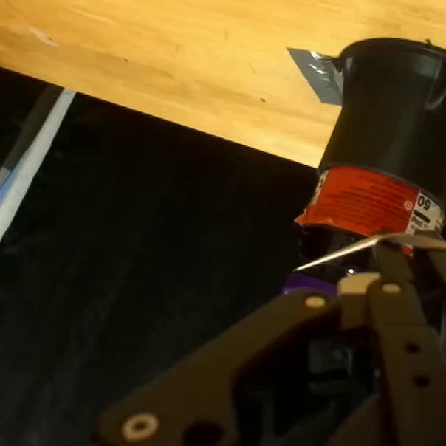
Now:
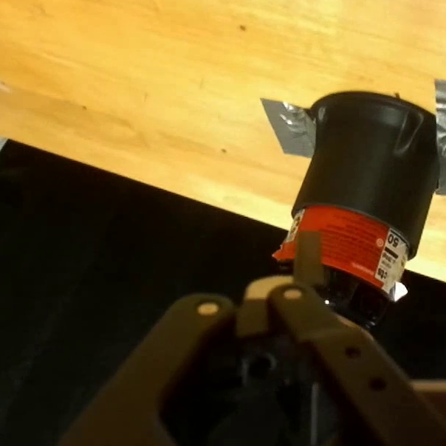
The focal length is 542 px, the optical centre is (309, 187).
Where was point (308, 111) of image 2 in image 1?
[335, 60]
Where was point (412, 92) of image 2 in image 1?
[445, 38]
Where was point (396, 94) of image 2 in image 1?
[428, 41]
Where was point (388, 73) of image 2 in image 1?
[415, 18]
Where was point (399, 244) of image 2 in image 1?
[432, 206]
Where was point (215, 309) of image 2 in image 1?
on the gripper
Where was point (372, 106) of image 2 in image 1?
[401, 55]
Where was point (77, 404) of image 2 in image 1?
[155, 335]
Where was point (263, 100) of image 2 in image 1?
[290, 50]
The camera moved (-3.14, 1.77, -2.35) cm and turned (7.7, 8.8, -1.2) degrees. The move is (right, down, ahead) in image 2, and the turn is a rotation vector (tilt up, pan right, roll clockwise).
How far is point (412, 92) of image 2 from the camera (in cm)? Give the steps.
In image 1: (445, 38)
Lens distortion: small
Without the rotation = (445, 38) rotated by (-7.7, -8.8, 1.2) degrees = (359, 119)
Shift in x = 359 - 412 = -53 px
Pixels from centre = 359 - 309 = 50 px
Depth = (focal length × move right - pixels from centre × move ahead) / shift = (542 × (-3.14) - 50 × (-2.35)) / (-53) = (-1701.88 - (-117.5)) / (-53) = -1584.38 / (-53) = 29.9 cm
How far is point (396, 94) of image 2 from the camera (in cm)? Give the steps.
In image 1: (428, 41)
Lens distortion: small
Without the rotation = (428, 41) rotated by (-7.7, -8.8, 1.2) degrees = (343, 121)
Shift in x = 343 - 396 = -53 px
Pixels from centre = 343 - 309 = 34 px
Depth = (focal length × move right - pixels from centre × move ahead) / shift = (542 × (-3.14) - 34 × (-2.35)) / (-53) = (-1701.88 - (-79.9)) / (-53) = -1621.98 / (-53) = 30.6 cm
